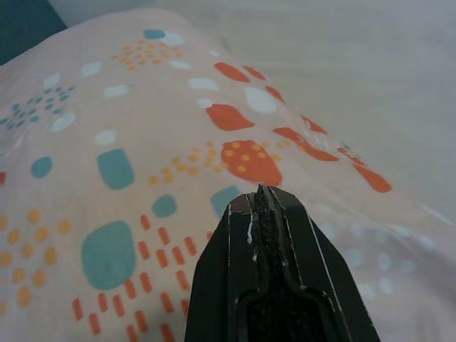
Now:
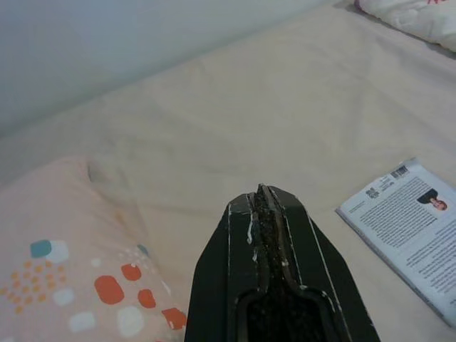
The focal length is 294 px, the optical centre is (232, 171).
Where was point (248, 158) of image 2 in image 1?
[389, 18]
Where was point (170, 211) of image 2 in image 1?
[284, 69]
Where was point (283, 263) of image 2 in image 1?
on the gripper
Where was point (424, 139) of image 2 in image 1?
out of view
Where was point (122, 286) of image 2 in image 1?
[246, 76]
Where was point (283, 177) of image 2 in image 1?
[445, 31]
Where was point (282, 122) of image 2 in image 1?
out of view
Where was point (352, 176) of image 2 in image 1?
out of view
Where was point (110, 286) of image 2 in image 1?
[233, 72]
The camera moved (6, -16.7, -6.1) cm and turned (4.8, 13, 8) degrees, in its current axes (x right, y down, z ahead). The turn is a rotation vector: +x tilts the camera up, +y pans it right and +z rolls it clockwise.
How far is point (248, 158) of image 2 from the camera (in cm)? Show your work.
In image 1: (389, 18)
Lens distortion: small
Without the rotation = (389, 18) rotated by (-4.8, -13, -8) degrees = (289, 45)
Disparity in y = 45 - 158 = -113 px
Pixels from centre = 45 - 171 = -126 px
Depth = (focal length * move down - pixels from centre * move ahead) / disparity = (294 * (-16.7) - (-126) * (-6.1)) / (-113) = (-4909.8 - 768.6) / (-113) = -5678.4 / (-113) = 50.3 cm
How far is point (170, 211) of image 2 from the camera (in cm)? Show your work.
In image 1: (284, 69)
Lens distortion: small
Without the rotation = (284, 69) rotated by (-4.8, -13, -8) degrees = (204, 95)
Disparity in y = 95 - 211 = -116 px
Pixels from centre = 95 - 171 = -76 px
Depth = (focal length * move down - pixels from centre * move ahead) / disparity = (294 * (-16.7) - (-76) * (-6.1)) / (-116) = (-4909.8 - 463.6) / (-116) = -5373.4 / (-116) = 46.3 cm
